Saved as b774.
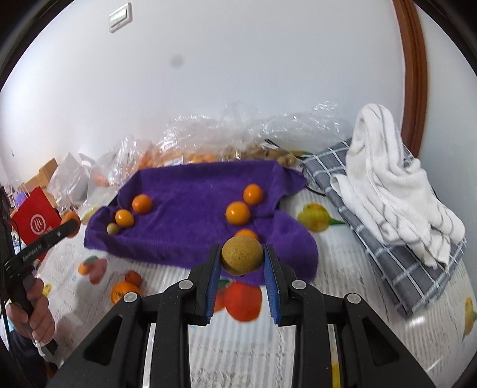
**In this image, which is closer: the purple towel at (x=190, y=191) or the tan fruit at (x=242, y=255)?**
tan fruit

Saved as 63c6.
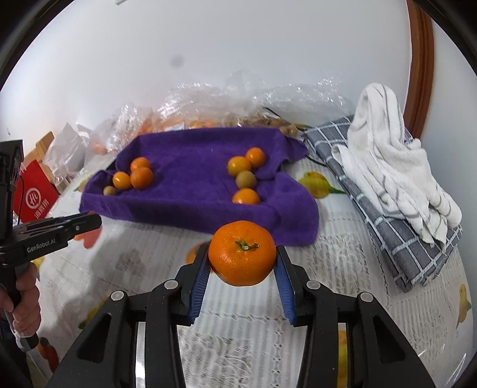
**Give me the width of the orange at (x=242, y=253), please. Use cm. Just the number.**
4.0

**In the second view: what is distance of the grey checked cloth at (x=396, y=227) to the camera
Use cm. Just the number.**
16.3

